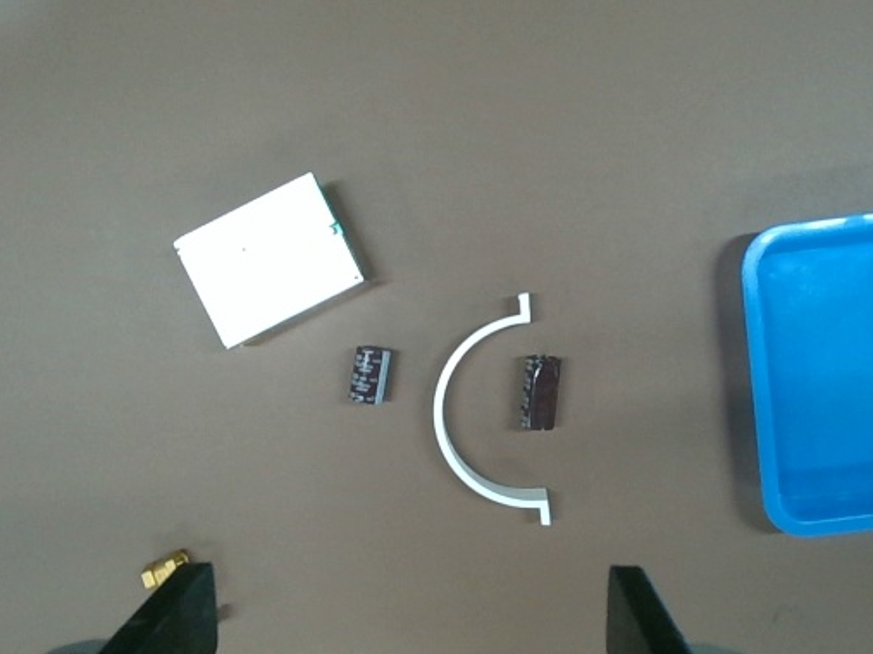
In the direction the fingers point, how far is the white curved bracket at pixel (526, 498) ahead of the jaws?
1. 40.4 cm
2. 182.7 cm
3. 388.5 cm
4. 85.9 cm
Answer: 1. 40.4 cm
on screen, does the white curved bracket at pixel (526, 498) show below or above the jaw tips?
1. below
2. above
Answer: 2. above
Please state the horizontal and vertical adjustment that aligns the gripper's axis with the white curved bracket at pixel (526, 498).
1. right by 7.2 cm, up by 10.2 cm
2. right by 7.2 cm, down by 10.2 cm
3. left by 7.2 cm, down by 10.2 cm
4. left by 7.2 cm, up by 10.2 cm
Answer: 2. right by 7.2 cm, down by 10.2 cm
